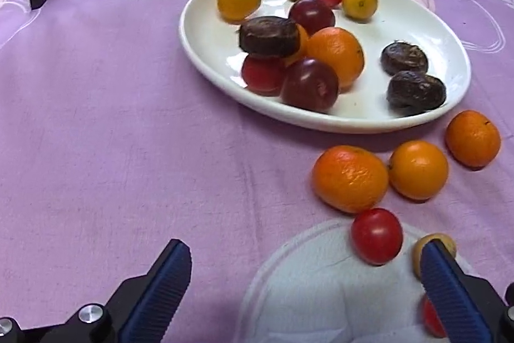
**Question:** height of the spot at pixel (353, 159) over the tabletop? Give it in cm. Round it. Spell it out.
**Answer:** three centimetres

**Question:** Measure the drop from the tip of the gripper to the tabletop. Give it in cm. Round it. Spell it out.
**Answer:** five centimetres

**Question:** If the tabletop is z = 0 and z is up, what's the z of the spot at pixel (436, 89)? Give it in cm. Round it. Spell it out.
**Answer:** four centimetres

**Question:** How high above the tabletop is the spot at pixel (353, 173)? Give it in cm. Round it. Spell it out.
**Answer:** three centimetres

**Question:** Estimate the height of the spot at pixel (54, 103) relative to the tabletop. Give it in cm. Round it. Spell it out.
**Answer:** zero centimetres

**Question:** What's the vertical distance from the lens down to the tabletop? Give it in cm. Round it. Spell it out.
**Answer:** eighteen centimetres

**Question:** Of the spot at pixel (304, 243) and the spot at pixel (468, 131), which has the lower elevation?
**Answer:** the spot at pixel (304, 243)

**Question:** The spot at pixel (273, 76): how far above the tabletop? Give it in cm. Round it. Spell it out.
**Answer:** three centimetres

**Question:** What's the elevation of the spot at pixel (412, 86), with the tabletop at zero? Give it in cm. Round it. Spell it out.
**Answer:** four centimetres

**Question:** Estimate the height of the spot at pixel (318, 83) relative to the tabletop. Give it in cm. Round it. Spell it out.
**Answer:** four centimetres

